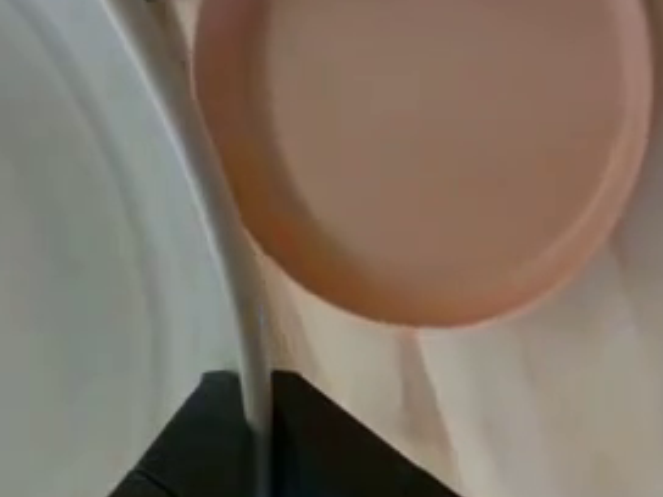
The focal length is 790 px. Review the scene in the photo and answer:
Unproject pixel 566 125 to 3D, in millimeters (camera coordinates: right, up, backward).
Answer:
(80, 42, -293)

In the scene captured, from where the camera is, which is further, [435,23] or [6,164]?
[435,23]

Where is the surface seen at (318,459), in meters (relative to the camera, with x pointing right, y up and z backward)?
(-0.001, -0.021, -0.078)

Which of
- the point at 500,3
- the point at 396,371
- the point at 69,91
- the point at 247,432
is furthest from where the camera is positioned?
the point at 396,371

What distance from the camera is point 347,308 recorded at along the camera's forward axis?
34.7cm

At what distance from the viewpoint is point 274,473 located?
3.56 inches

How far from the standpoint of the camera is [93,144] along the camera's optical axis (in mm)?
108

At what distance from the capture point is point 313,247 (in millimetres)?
360

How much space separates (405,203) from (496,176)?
0.04 m

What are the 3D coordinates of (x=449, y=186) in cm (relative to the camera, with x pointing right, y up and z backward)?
(4.5, 2.4, -32.4)

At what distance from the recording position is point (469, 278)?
1.084ft

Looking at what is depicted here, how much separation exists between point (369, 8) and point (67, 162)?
0.748 feet

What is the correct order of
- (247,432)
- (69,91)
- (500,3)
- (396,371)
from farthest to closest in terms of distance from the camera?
(396,371), (500,3), (69,91), (247,432)

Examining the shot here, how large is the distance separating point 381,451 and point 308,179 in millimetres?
283

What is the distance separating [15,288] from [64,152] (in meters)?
0.03

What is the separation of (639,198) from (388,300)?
104mm

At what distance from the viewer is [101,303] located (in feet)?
0.39

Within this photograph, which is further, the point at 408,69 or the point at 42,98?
the point at 408,69

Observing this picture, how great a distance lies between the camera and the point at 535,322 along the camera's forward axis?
0.32 m

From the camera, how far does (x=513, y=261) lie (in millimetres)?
319

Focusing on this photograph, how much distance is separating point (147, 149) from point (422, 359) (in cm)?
26.9

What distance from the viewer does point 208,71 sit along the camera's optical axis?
1.142 ft

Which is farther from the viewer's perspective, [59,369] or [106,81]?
[59,369]
